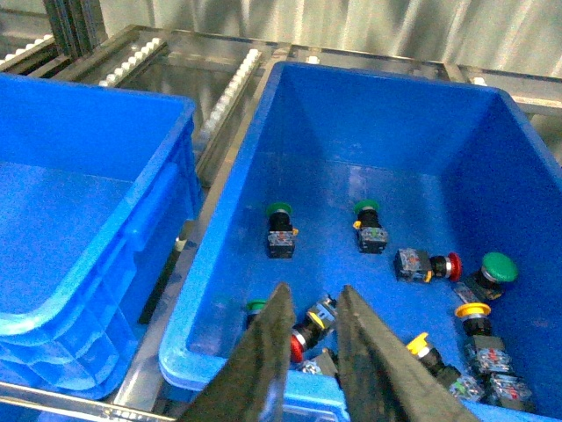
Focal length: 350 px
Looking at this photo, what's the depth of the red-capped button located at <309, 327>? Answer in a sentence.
The z-distance from the camera to the red-capped button located at <309, 327> is 0.380 m.
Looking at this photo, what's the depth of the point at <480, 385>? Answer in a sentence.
The z-distance from the camera to the point at <480, 385> is 0.355 m.
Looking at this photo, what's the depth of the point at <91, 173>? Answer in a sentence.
The z-distance from the camera to the point at <91, 173> is 0.573 m.
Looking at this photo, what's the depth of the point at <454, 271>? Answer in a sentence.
The z-distance from the camera to the point at <454, 271> is 0.451 m.
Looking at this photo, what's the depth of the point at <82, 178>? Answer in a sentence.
The z-distance from the camera to the point at <82, 178> is 0.571 m.
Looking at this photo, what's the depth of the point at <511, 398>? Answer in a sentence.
The z-distance from the camera to the point at <511, 398> is 0.326 m.
